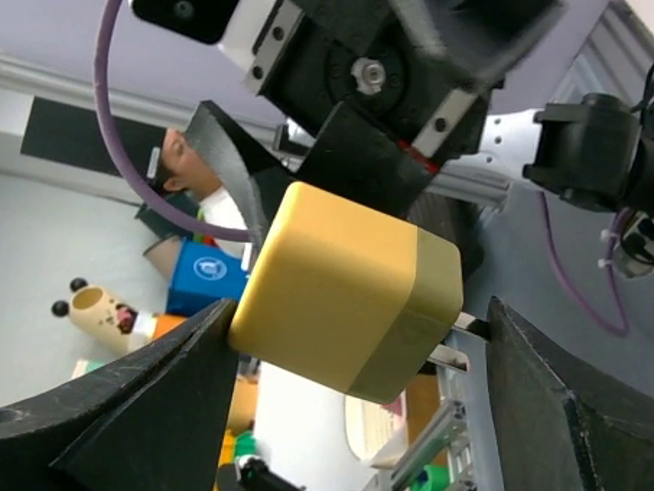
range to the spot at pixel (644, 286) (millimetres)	505
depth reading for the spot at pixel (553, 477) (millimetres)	78
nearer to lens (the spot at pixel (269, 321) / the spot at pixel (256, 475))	spot at pixel (269, 321)
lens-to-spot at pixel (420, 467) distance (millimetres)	907
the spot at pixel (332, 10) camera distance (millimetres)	217
